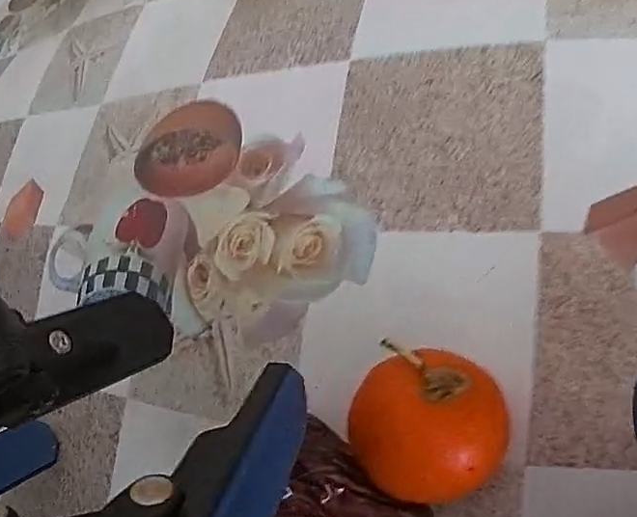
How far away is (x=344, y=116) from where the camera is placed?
7.17 inches

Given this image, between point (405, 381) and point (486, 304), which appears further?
point (486, 304)

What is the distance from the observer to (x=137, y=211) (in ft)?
0.696

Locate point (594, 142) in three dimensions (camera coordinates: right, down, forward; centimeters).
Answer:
(7.1, -3.0, 14.1)

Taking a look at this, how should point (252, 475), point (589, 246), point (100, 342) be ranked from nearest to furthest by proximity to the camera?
point (252, 475) → point (100, 342) → point (589, 246)

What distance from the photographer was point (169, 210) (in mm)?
204

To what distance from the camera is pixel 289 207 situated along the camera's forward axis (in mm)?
180

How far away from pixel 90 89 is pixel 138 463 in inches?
6.75

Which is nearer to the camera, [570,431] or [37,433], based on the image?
[570,431]

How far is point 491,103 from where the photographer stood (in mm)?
159

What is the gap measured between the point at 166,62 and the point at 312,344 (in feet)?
0.473

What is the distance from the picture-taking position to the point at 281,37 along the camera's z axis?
20.9 cm

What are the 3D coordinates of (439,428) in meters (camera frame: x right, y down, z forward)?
(0.023, 0.034, 0.111)

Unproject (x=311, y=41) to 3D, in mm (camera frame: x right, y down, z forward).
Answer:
(-5, -76, 201)

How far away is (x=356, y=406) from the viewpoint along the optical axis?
0.404 feet

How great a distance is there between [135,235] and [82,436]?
2.88 inches

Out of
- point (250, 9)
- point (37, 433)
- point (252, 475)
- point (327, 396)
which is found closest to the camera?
point (252, 475)

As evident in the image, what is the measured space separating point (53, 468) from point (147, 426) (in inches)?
2.00

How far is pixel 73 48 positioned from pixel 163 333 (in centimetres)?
21.9

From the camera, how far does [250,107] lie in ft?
0.665

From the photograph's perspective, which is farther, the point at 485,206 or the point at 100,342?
the point at 485,206

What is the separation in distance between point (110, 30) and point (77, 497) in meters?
0.213

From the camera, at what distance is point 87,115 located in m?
0.252
